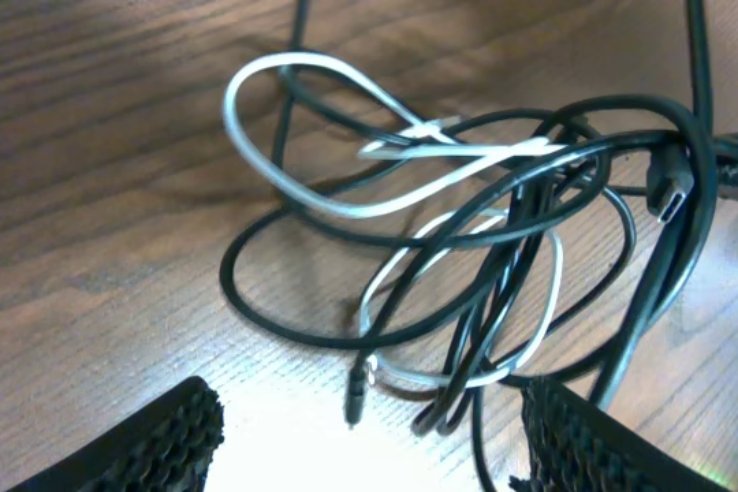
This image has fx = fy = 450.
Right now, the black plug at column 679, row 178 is 10.6 cm from the gripper tips.
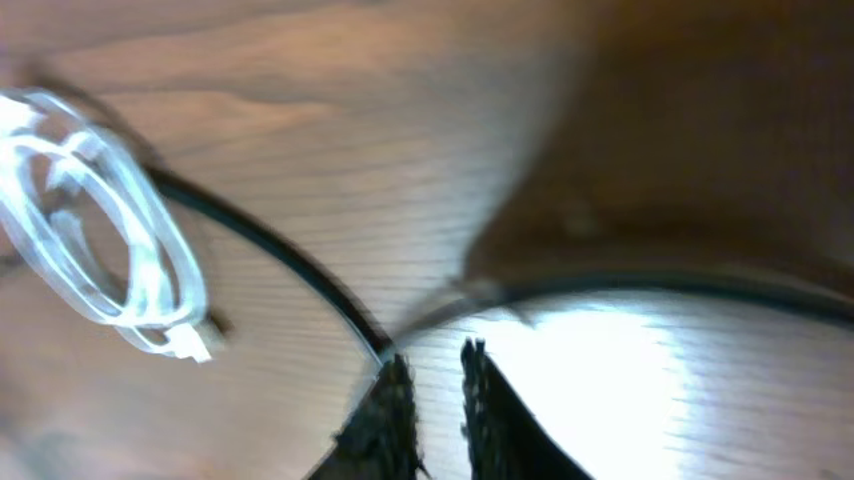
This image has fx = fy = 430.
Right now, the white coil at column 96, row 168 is 15.2 cm from the gripper tips.
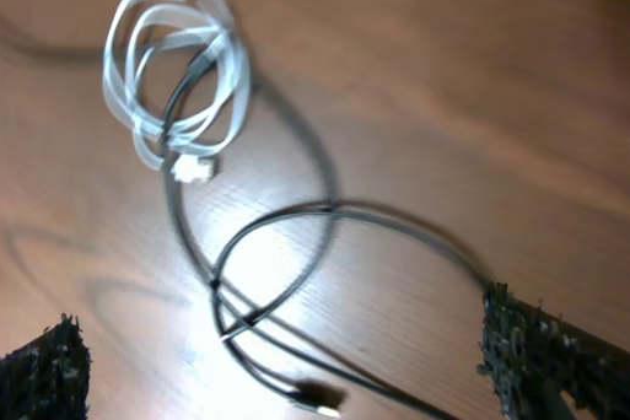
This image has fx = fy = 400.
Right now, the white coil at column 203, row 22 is 21.6 cm from the gripper tips.
